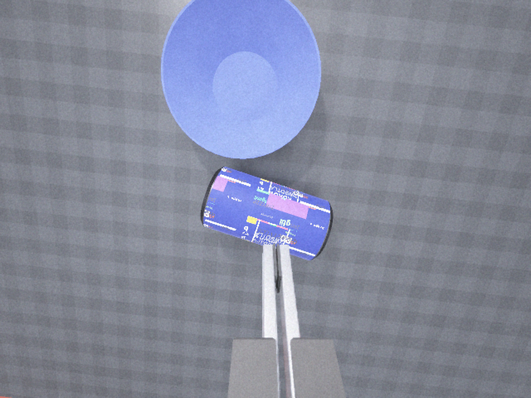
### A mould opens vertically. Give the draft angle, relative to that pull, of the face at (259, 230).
about 74 deg

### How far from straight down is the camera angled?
about 13 deg

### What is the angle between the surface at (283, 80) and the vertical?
about 49 deg

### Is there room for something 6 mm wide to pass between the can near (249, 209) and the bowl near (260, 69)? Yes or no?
yes

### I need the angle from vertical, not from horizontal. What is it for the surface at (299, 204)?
about 40 deg

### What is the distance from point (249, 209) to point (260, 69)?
about 146 mm

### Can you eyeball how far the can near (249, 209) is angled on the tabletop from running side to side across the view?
about 18 deg

